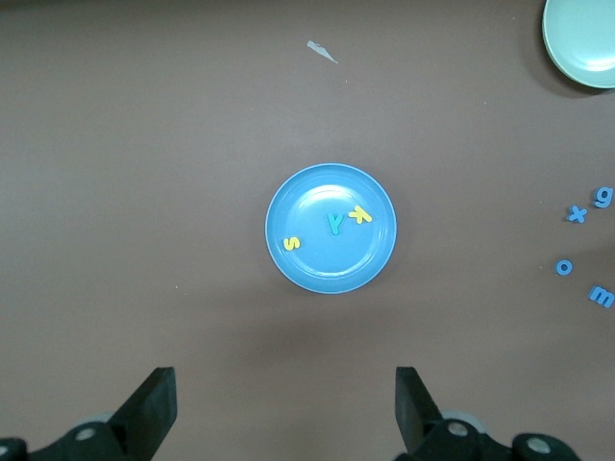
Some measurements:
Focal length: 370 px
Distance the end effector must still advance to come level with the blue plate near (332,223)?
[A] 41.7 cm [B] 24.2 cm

A

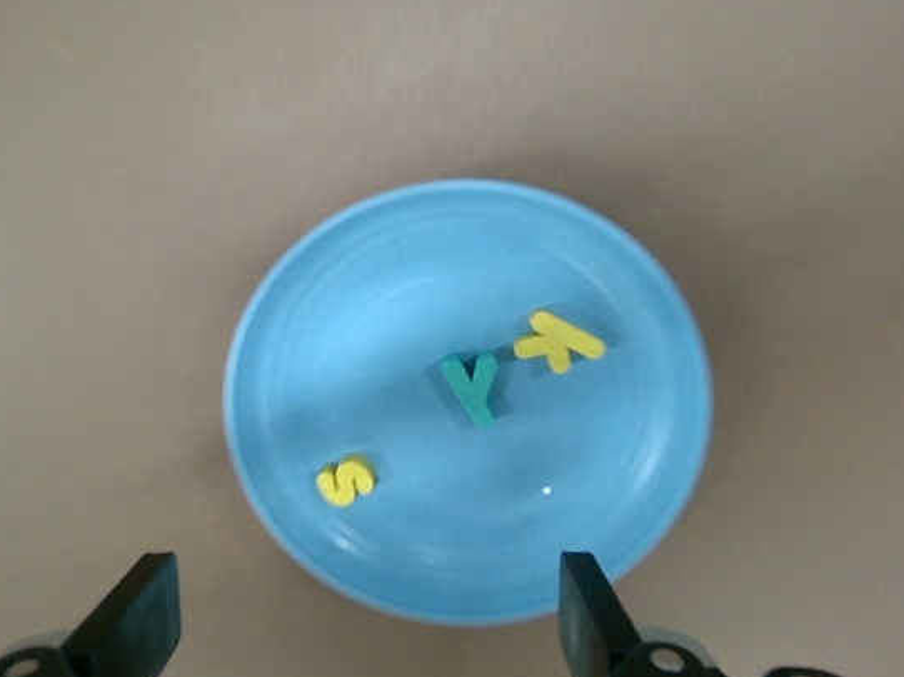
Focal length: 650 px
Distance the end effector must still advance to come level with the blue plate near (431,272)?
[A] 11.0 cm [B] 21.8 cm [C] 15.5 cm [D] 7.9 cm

A

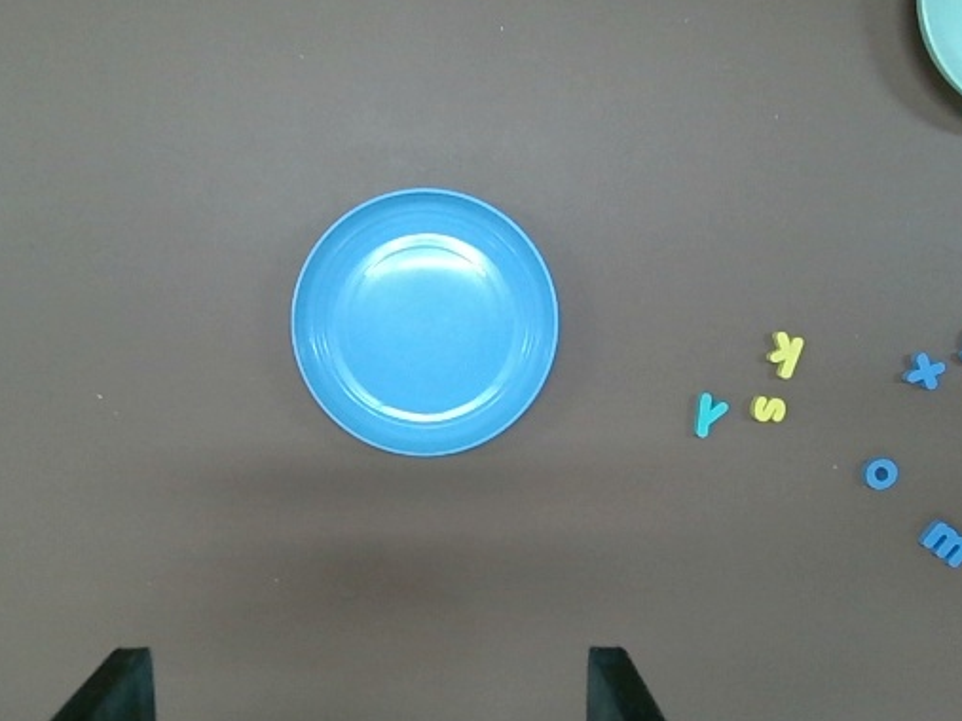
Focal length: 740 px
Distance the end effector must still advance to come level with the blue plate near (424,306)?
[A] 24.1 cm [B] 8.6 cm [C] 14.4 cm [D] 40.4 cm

D

